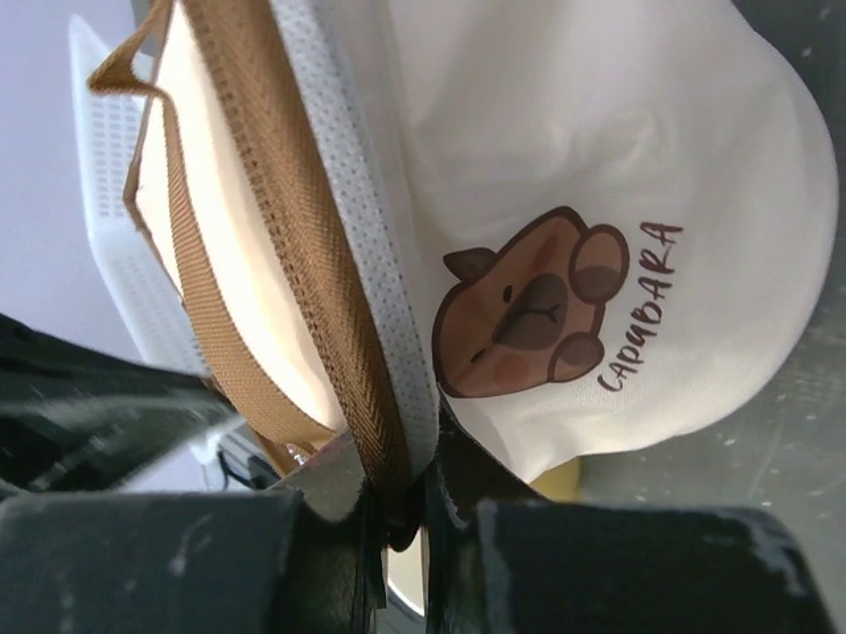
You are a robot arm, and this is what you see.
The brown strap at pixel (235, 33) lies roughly 104mm from the fingertips.
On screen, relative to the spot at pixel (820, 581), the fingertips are higher.
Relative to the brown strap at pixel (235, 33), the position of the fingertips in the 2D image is lower.
